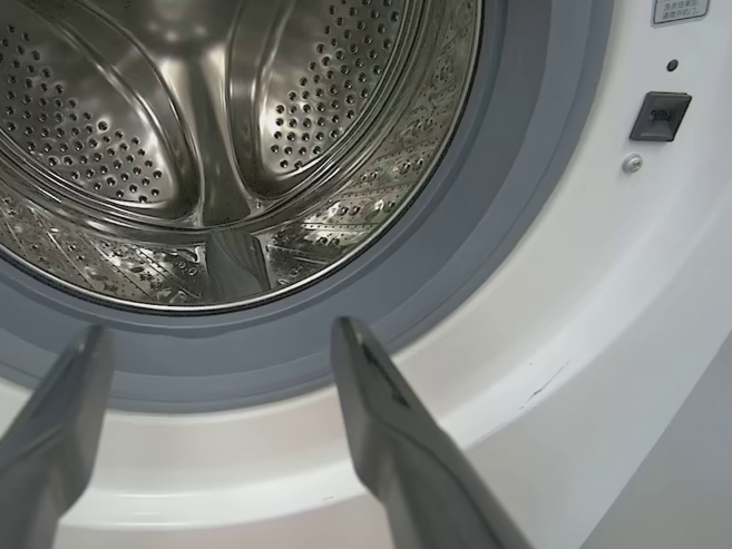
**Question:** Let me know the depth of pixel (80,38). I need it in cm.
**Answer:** 39.6 cm

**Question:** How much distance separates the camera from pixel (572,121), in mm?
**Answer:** 242 mm

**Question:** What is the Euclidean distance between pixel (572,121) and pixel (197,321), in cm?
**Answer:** 20.9 cm

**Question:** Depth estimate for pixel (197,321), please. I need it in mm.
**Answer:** 305 mm

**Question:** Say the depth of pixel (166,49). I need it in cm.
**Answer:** 42.4 cm

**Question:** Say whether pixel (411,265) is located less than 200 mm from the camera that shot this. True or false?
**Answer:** False

